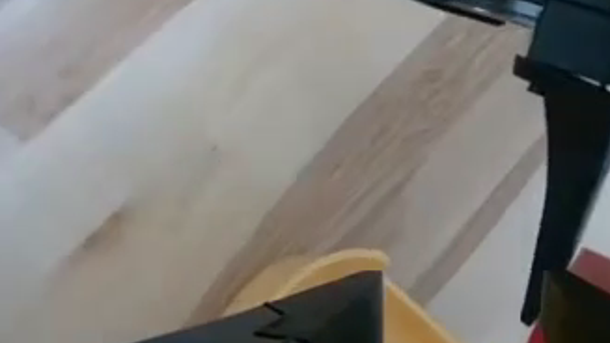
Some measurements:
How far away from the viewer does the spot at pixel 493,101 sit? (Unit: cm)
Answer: About 34.0cm.
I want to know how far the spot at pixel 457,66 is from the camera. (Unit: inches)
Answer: That's 13.1in.
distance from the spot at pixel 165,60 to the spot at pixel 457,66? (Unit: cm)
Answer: I'd say 15.4cm.
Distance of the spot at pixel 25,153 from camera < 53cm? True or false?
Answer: true
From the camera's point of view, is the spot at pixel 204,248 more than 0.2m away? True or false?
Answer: true
